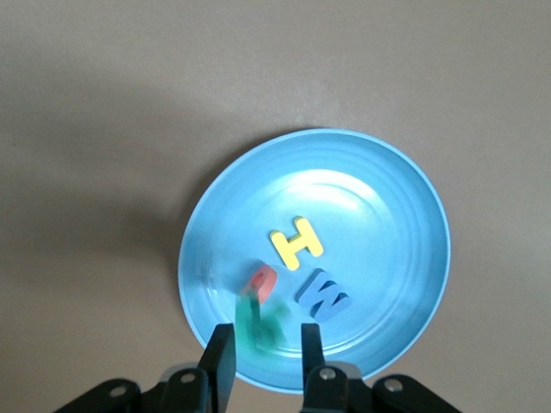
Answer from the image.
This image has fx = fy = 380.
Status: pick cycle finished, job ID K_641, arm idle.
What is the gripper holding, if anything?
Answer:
Nothing that can be seen
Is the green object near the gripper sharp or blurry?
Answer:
Blurry and smeared
Going by depth from the camera, is the point at <494, 279> the nearer one relative to the point at <201, 232>? (yes/no)
Answer:
No.
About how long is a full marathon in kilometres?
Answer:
About 42 kilometres
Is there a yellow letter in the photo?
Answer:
Yes, there is a yellow letter on the plate.
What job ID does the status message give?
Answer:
The job ID is K_641.
